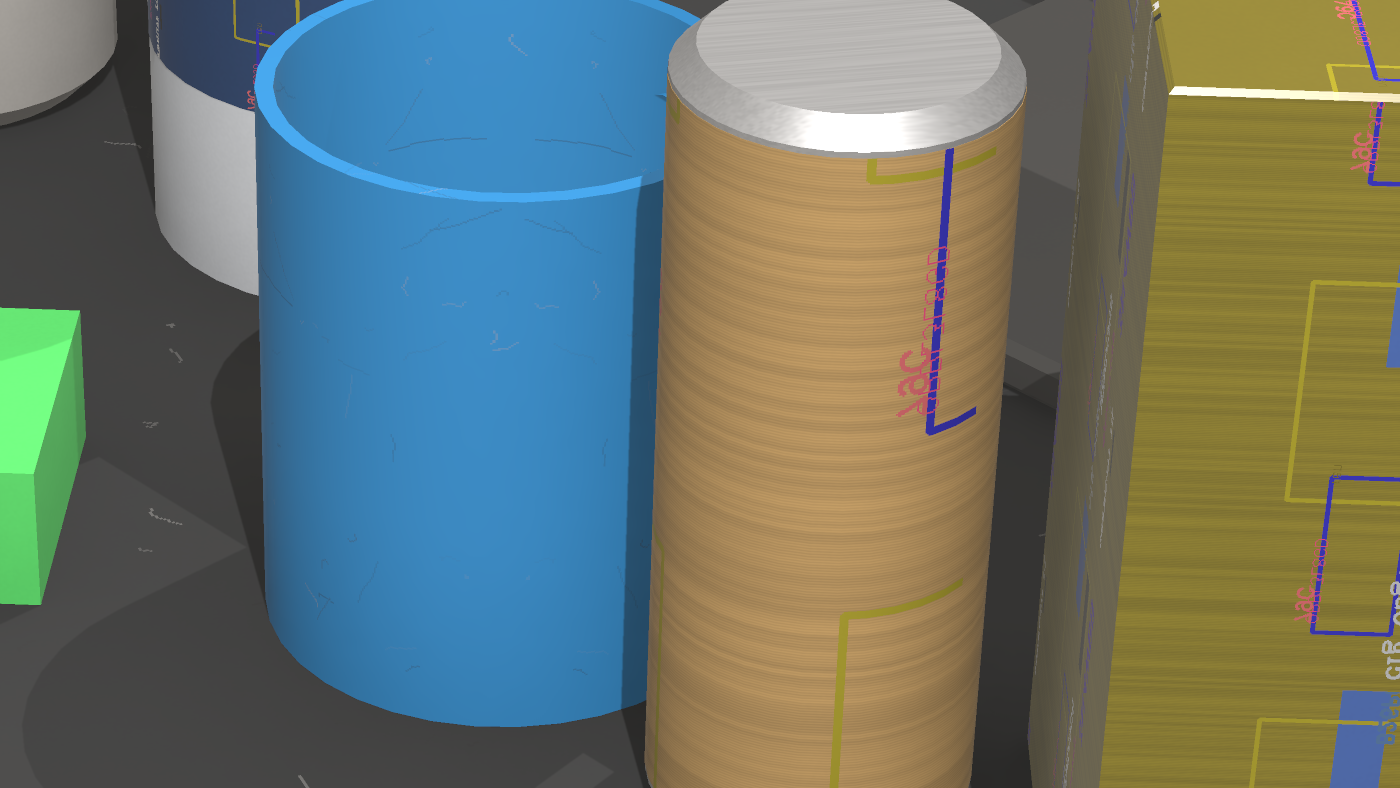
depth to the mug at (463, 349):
26.4 in
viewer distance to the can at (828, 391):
24.7 in
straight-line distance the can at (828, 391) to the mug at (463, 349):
2.8 in
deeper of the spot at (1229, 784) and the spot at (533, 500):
the spot at (533, 500)
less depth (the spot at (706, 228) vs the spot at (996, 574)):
the spot at (706, 228)
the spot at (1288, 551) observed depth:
22.6 in
